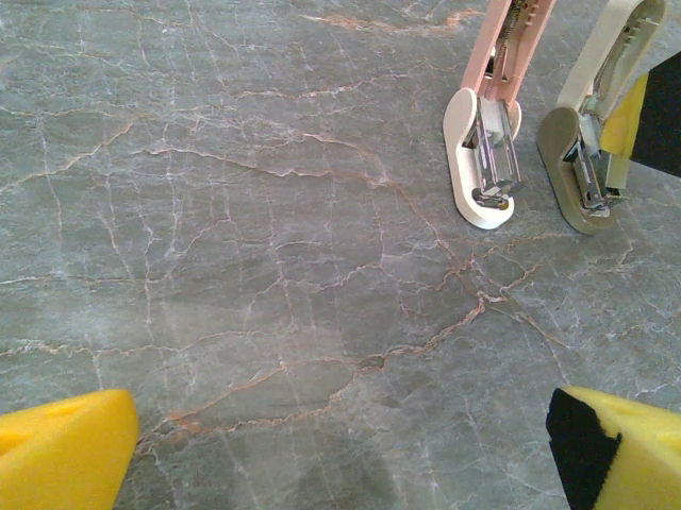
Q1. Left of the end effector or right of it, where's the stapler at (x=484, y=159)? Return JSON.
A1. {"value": "right"}

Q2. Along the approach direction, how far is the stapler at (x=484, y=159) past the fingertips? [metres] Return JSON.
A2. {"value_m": 0.119}

